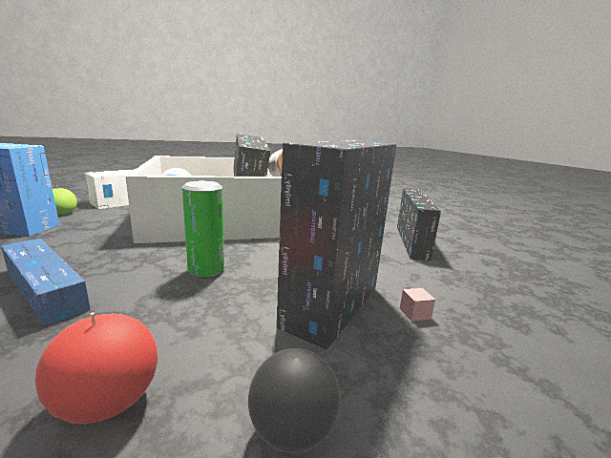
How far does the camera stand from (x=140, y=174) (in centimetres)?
58.2

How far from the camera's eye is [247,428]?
0.241 meters

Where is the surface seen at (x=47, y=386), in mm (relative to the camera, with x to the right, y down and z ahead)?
(-170, 104, 209)

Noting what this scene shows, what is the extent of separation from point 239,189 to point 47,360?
0.407m

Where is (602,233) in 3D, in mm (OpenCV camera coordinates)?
(752, 11, 801)

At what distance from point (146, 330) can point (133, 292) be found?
184mm

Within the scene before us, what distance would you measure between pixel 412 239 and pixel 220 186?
342 mm

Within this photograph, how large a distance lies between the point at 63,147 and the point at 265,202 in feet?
6.118

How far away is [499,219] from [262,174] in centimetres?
66.2

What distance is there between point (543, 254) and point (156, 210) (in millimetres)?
749

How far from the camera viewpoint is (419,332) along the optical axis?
1.207 ft

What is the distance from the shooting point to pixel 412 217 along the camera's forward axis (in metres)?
0.581

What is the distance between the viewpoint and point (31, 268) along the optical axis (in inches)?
14.89

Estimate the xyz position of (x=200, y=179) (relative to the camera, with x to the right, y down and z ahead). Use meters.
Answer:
(-0.185, -0.087, 0.561)

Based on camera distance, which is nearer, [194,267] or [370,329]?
[370,329]

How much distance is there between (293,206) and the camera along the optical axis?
0.306m

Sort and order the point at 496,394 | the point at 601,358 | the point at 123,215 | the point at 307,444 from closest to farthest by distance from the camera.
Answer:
the point at 307,444 → the point at 496,394 → the point at 601,358 → the point at 123,215

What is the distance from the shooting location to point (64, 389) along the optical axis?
0.207 m

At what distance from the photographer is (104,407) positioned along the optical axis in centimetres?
21.7

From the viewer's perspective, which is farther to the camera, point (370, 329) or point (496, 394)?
point (370, 329)

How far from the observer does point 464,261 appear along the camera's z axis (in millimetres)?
574

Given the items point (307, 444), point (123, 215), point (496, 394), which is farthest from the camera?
point (123, 215)
